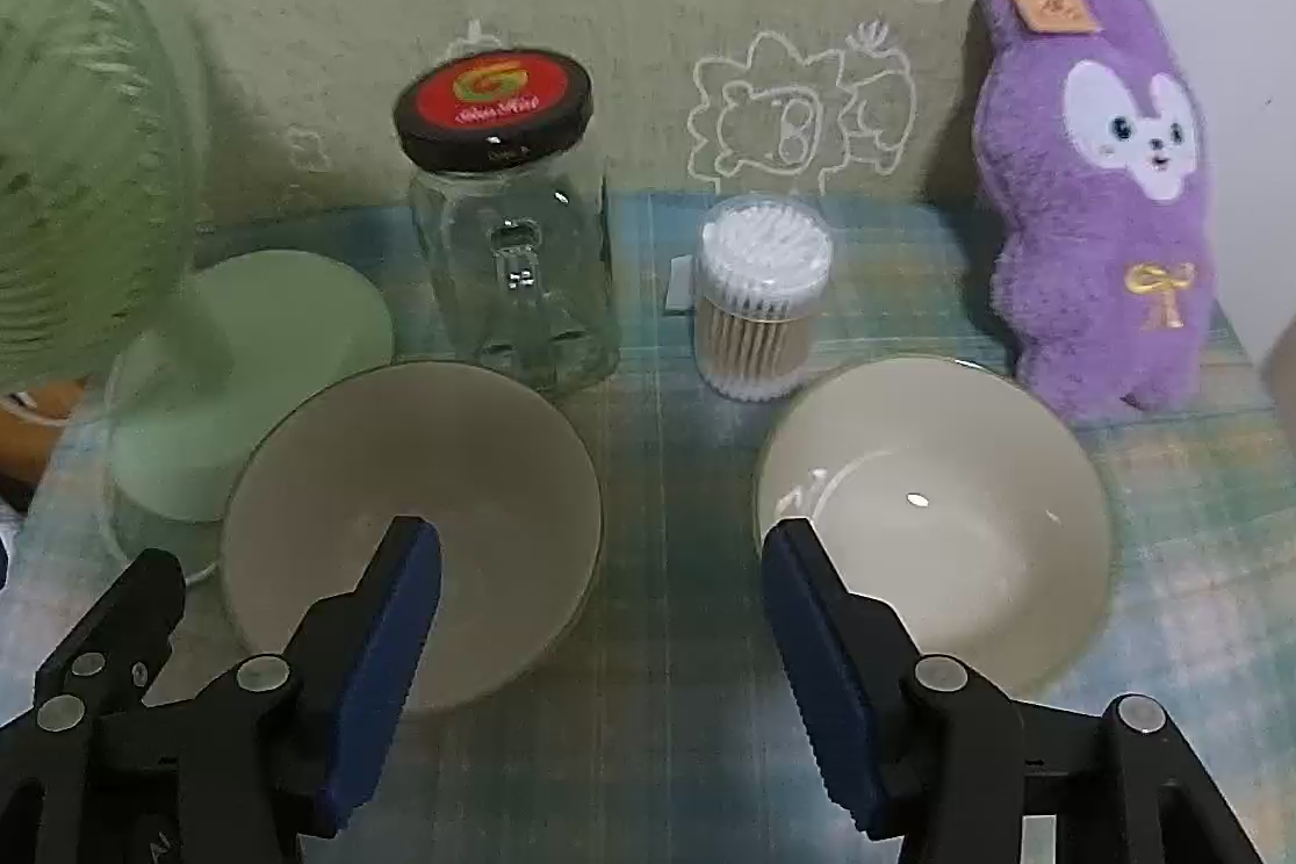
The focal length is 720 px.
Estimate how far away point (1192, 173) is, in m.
0.240
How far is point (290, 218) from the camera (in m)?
0.410
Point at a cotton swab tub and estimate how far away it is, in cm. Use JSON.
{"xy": [760, 297], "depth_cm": 26.6}
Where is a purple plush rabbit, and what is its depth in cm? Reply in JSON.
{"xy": [1102, 208], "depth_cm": 24.6}
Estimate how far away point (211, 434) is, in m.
0.295
